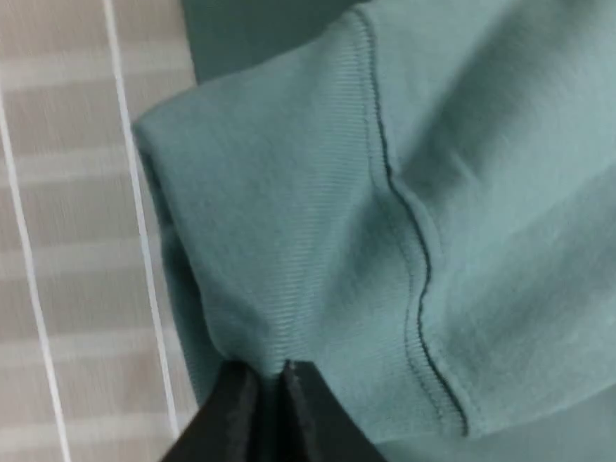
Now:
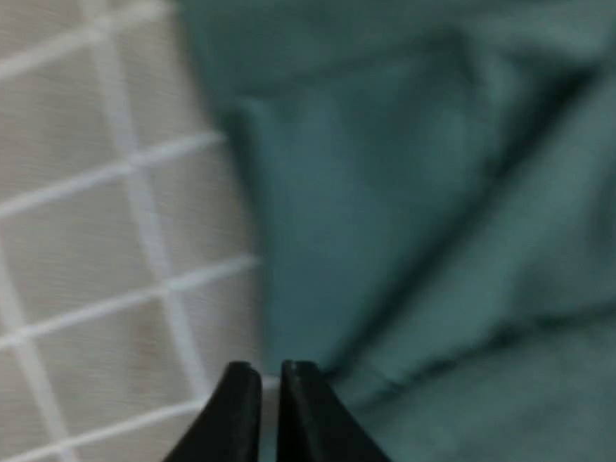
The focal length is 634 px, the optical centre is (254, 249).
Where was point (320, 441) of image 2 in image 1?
on the gripper
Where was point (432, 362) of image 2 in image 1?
hidden
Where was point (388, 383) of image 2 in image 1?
hidden
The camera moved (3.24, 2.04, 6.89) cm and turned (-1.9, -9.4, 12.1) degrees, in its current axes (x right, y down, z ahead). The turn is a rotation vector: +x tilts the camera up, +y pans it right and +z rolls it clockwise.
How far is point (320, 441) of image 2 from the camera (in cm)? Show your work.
Match in image 1: it moves with the camera, so can't triangulate
Depth ≈ 8.6 cm
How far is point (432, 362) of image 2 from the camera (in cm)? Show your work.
Match in image 1: hidden, so can't triangulate
Depth ≈ 17.9 cm
